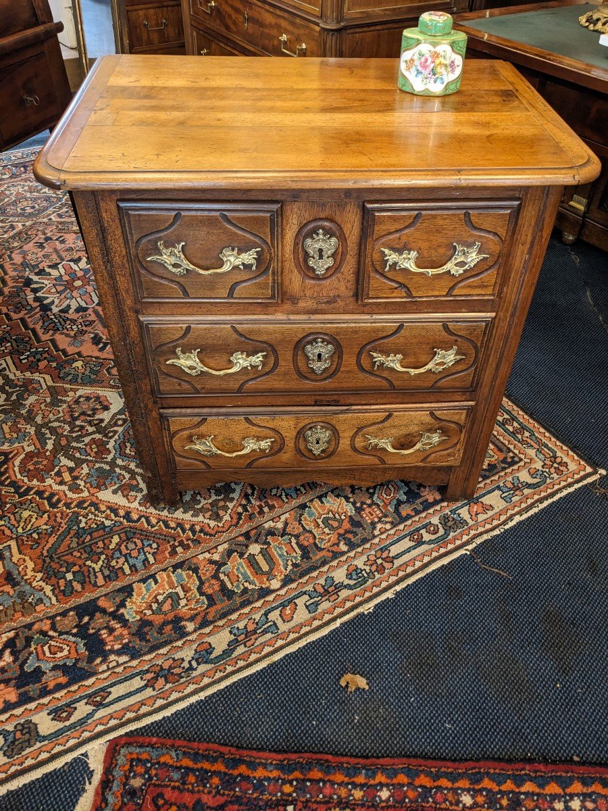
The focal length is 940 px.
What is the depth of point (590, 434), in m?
2.10
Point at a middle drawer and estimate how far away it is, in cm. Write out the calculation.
Pixel: (315, 356)
Edges: (150, 358), (481, 353)
Size in pixels = sqrt((481 - 150)^2 + (358 - 353)^2) = 331 px
Actual size ≈ 57.2 cm
Distance = focal length * actual size / size in pixels = 940 * 57.2 / 331 = 162.4 cm
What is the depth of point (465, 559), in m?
1.80
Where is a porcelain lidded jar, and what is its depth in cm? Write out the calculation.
Pixel: (432, 56)
Edges: (424, 94), (440, 11)
Size in pixels = sqrt((440 - 424)^2 + (94 - 11)^2) = 85 px
Actual size ≈ 14.4 cm
Distance = focal length * actual size / size in pixels = 940 * 14.4 / 85 = 159.2 cm
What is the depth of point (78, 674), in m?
1.61
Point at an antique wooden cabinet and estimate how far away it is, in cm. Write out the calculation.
Pixel: (311, 259)
Edges: (39, 178), (529, 291)
Size in pixels = sqrt((529 - 39)^2 + (291 - 178)^2) = 503 px
Actual size ≈ 83.4 cm
Distance = focal length * actual size / size in pixels = 940 * 83.4 / 503 = 155.9 cm
